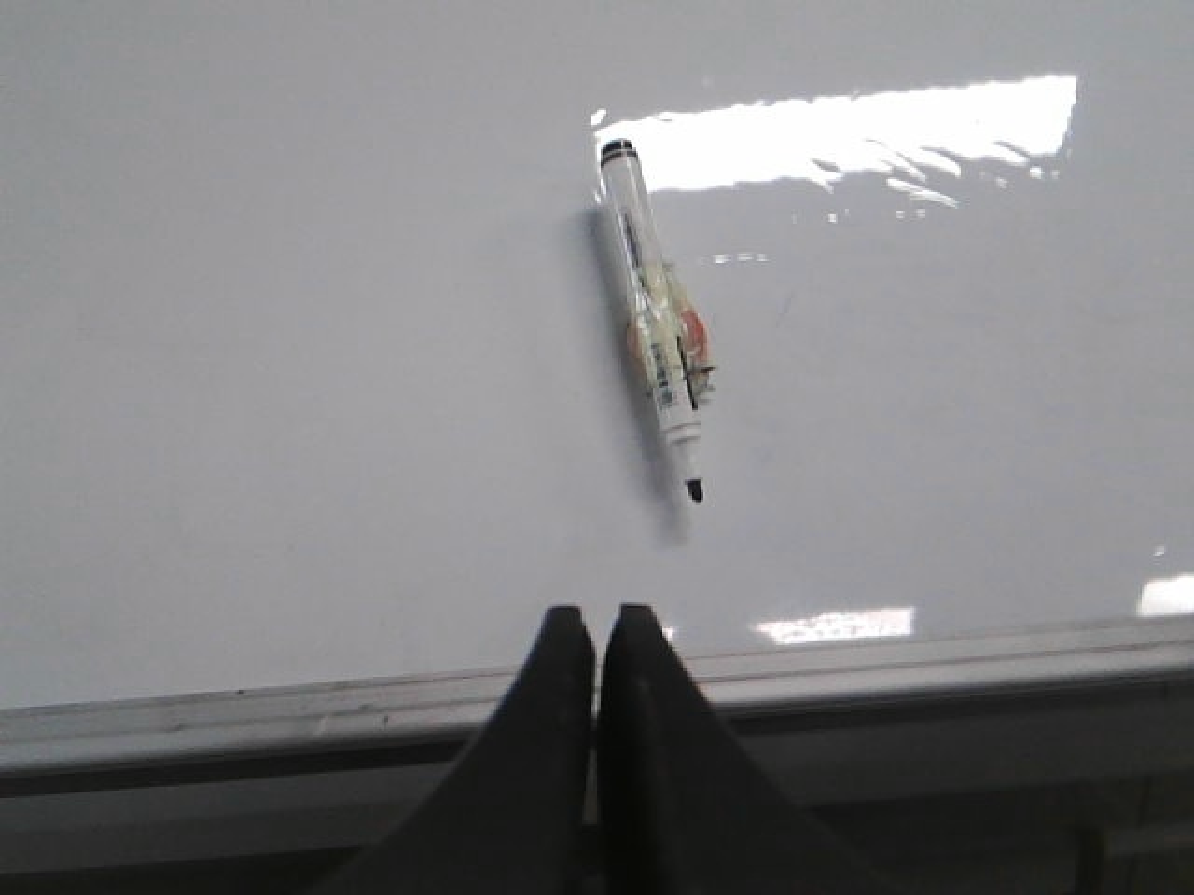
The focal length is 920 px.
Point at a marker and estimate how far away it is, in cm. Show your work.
Pixel: (668, 345)
Edges: (600, 151), (701, 434)
Span in pixels = √((701 − 600)² + (434 − 151)²) = 300 px
Actual span ≈ 11.3 cm
Depth = focal length × actual span / span in pixels = 920 × 11.3 / 300 = 34.7 cm
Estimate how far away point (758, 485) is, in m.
0.338
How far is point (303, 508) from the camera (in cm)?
32.4
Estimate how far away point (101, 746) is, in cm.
29.5
